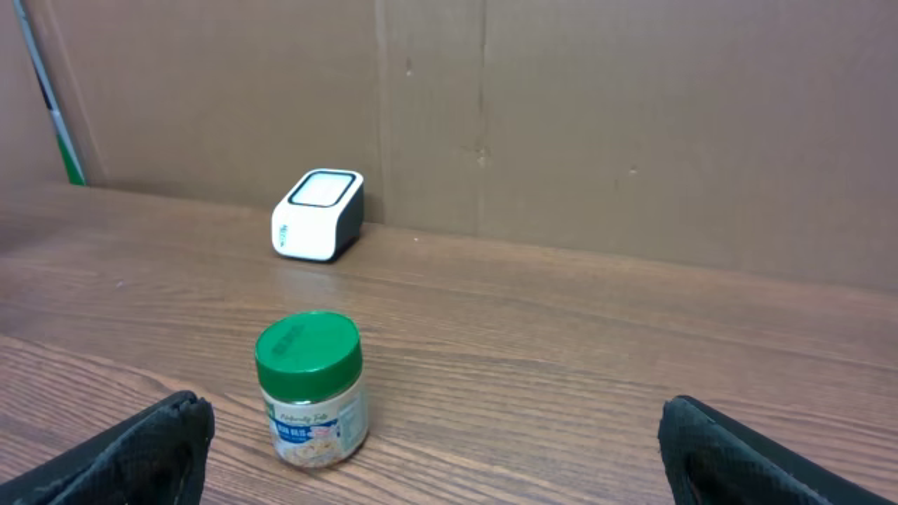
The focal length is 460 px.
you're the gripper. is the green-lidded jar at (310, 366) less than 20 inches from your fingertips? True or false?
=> true
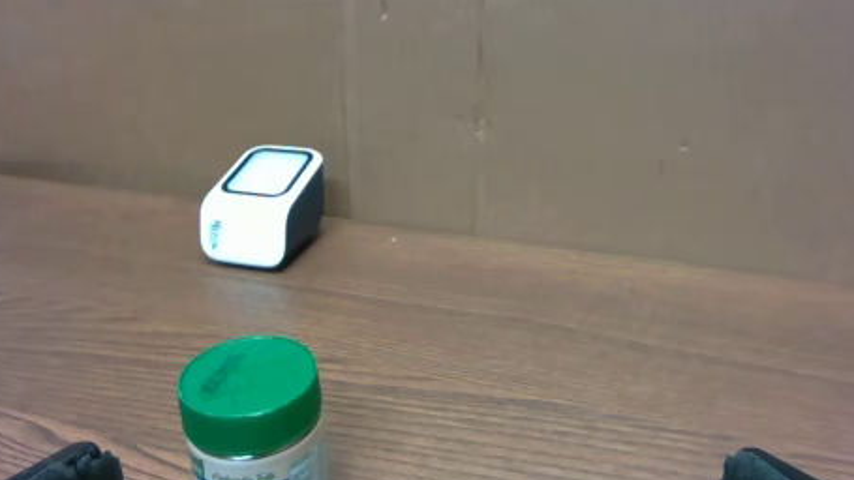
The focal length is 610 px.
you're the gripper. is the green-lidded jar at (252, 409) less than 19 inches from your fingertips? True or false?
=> true
